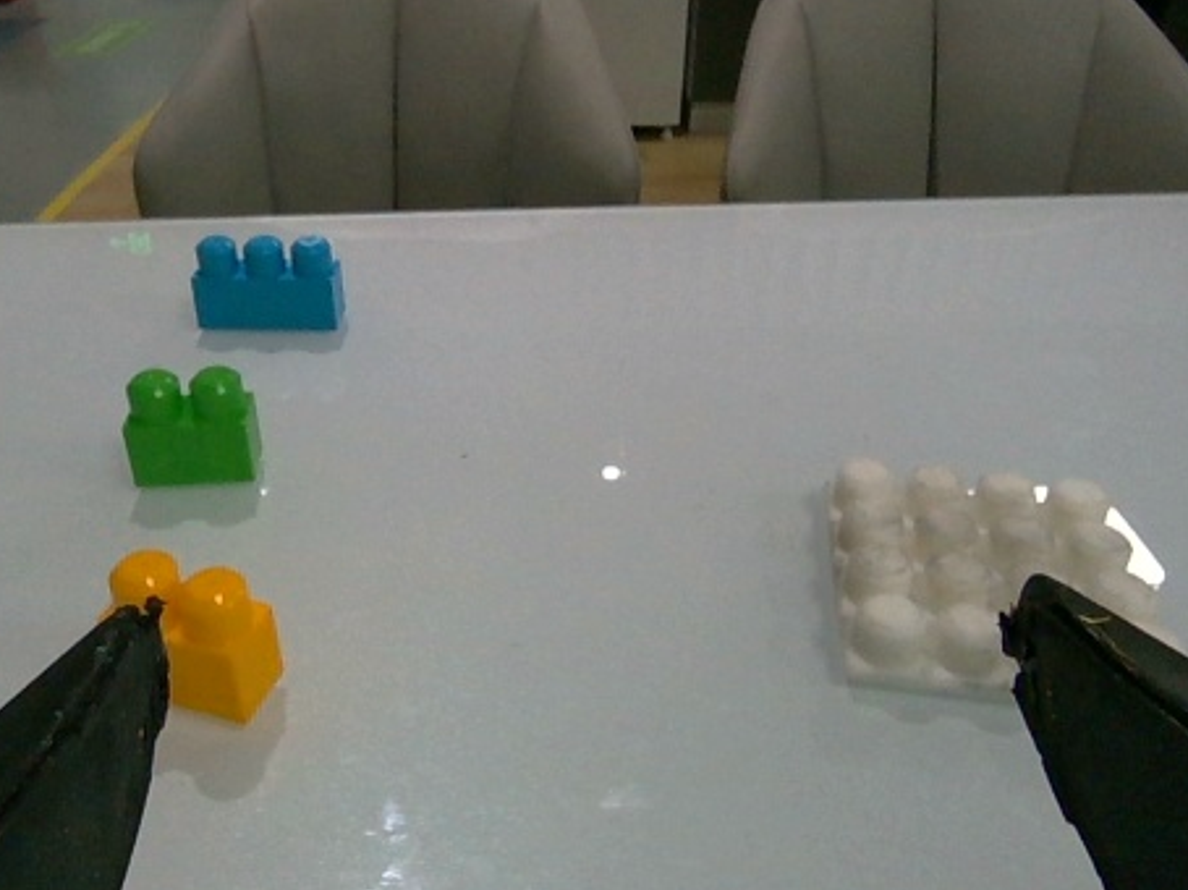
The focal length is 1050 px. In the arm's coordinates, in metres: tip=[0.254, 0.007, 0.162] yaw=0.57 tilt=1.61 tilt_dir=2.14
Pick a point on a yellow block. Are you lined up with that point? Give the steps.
Yellow block: pixel (202, 632)
Going straight down, the gripper lands: below the picture
Error right in the picture ≈ -0.103 m
Error up in the picture ≈ 0.226 m
Picture right, in the arm's axes = (cos(yaw), sin(yaw)) = (cos(0.57), sin(0.57)) = (0.842, 0.540)
Picture up, in the arm's axes = (-sin(yaw), cos(yaw)) = (-0.540, 0.842)
Move = error right × picture right + error up × picture up = -0.103 × (0.842, 0.540) + 0.226 × (-0.540, 0.842) = (-0.209, 0.135) m
New position = tip + move = (0.254, 0.007) + (-0.209, 0.135) = (0.045, 0.142) m
Length of the move = √((-0.209)² + 0.135²) = 0.249 m
Lined up (within 0.02 m)? 0.249 ≥ 0.02, so no
